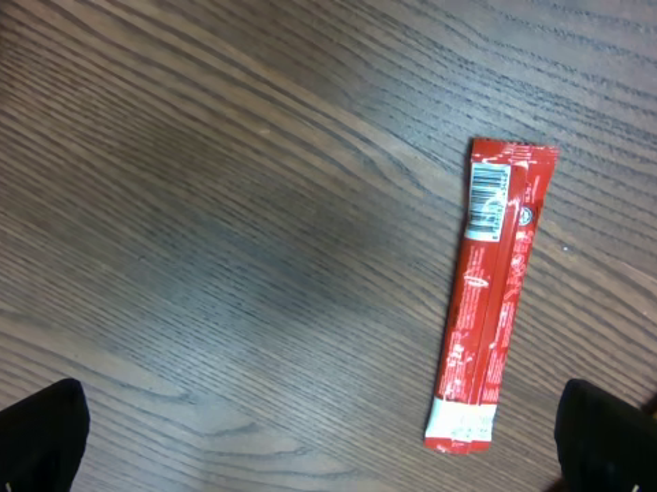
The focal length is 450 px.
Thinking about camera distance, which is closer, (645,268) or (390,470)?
(645,268)

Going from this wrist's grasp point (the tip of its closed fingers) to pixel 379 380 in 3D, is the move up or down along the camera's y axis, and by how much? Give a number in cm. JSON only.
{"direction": "down", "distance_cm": 3.5}

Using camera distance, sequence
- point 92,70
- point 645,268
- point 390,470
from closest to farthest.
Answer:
point 92,70 < point 645,268 < point 390,470

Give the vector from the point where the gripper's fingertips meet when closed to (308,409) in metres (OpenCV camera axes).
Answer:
(-0.007, 0.052, 0.139)

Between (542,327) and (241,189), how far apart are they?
15.8cm

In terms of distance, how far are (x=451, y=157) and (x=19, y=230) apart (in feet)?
0.670

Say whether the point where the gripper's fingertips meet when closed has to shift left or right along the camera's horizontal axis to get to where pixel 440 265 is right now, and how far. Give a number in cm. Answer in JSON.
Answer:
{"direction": "right", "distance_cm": 5.5}

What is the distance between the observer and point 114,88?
7.39 inches

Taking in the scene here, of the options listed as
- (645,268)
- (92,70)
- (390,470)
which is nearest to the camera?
(92,70)

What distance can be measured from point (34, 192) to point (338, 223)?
142 mm

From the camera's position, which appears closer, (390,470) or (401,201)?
(401,201)

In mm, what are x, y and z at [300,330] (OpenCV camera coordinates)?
(-14, 42, 220)

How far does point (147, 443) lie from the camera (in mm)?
244

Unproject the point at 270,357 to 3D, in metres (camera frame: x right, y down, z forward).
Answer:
(-0.030, 0.057, 0.225)

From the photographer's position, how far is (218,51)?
18.3 centimetres

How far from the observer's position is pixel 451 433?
0.229 m

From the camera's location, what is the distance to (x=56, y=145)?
7.70 inches

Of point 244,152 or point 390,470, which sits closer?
point 244,152

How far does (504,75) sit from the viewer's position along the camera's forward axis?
0.604 feet

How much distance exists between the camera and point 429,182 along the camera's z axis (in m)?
0.197

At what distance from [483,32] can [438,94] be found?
2.9 cm

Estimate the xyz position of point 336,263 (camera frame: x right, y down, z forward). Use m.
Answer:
(0.003, 0.008, 0.209)

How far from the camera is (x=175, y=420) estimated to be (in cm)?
23.8

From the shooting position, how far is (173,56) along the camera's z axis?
0.184 m

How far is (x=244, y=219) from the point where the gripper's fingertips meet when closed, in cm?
12.3

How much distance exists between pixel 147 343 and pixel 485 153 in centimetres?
18.6
